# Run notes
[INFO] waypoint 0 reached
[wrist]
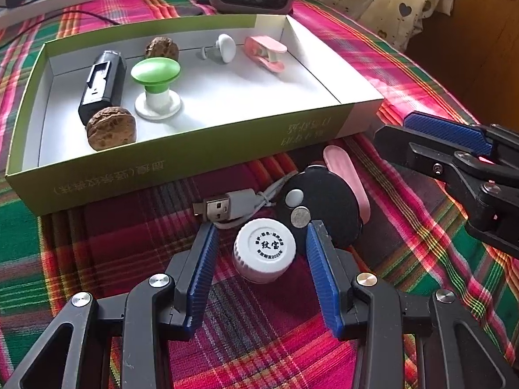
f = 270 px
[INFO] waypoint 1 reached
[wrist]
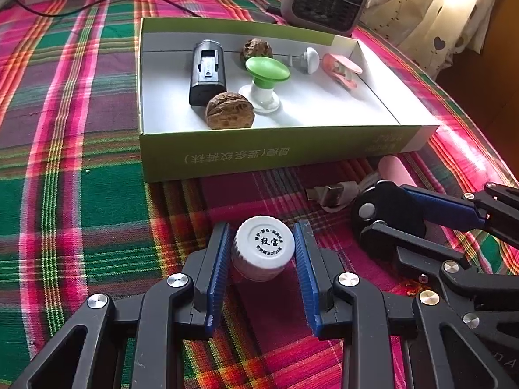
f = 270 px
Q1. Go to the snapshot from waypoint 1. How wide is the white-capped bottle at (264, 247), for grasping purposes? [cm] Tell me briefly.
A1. In reality, the white-capped bottle at (264, 247) is 2.6 centimeters wide.

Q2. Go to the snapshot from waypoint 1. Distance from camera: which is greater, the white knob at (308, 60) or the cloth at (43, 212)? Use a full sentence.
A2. Given the white knob at (308, 60) and the cloth at (43, 212), the farther one from the lens is the white knob.

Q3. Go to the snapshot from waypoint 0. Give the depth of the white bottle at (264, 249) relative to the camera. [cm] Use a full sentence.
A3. The camera depth at the white bottle at (264, 249) is 11.0 centimeters.

